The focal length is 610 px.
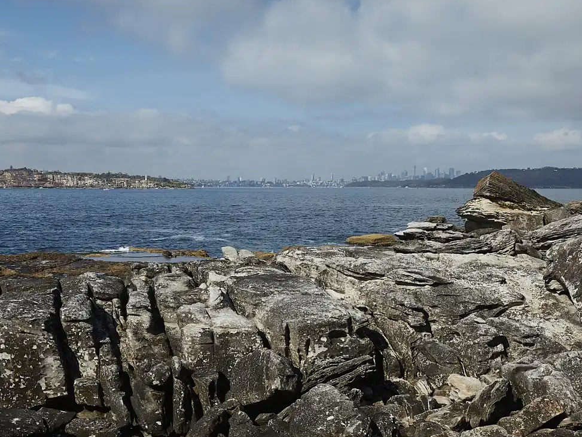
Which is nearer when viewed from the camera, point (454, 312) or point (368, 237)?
point (454, 312)

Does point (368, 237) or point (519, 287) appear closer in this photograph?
point (519, 287)

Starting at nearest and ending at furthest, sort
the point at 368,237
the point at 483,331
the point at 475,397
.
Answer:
the point at 475,397
the point at 483,331
the point at 368,237

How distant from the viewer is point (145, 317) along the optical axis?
1454 cm

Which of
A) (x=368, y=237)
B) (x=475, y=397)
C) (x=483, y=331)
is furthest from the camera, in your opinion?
(x=368, y=237)

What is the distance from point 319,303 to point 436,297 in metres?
3.20

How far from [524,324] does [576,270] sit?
8.01 feet

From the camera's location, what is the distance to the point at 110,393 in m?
12.6

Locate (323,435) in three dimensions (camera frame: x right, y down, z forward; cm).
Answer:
(58, 381, 1047)

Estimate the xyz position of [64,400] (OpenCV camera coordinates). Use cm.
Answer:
(-470, 384, 1274)

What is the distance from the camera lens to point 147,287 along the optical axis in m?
16.2

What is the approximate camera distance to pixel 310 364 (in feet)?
41.9

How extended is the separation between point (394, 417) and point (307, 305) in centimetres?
374

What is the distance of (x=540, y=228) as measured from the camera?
22.2 meters

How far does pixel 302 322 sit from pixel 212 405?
2622mm

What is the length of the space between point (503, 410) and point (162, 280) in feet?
31.9

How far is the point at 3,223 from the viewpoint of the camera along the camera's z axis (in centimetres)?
7851

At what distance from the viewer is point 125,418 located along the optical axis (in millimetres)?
12009

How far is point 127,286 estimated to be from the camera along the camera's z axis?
1638 centimetres

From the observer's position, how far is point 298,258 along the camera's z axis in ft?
62.9

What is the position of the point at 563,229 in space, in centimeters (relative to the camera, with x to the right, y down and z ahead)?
(920, 45, 2029)

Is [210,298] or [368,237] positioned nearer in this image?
[210,298]

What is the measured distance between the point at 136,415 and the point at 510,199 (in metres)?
25.4
